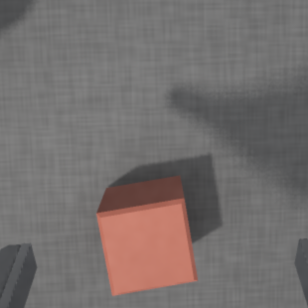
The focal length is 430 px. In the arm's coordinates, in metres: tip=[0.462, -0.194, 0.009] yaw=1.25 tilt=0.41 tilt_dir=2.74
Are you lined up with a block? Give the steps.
Block: at (146, 235)
Going straight down, the gripper lands at: (161, 158)
Gap right in the picture ~ -0.007 m
Gap up in the picture ~ -0.021 m
Picture right, in the arm's axes = (cos(yaw), sin(yaw)) = (cos(1.25), sin(1.25)) = (0.315, 0.949)
Picture up, in the arm's axes = (-sin(yaw), cos(yaw)) = (-0.949, 0.315)
Move = gap right * picture right + gap up * picture up = -0.007 * (0.315, 0.949) + (-0.021) * (-0.949, 0.315) = (0.018, -0.013) m
New position = tip + move = (0.462, -0.194) + (0.018, -0.013) = (0.480, -0.207) m
Distance to move = sqrt(0.018**2 + (-0.013)**2) = 0.022 m
Lined up (within 0.02 m)? 0.022 >= 0.02, so no
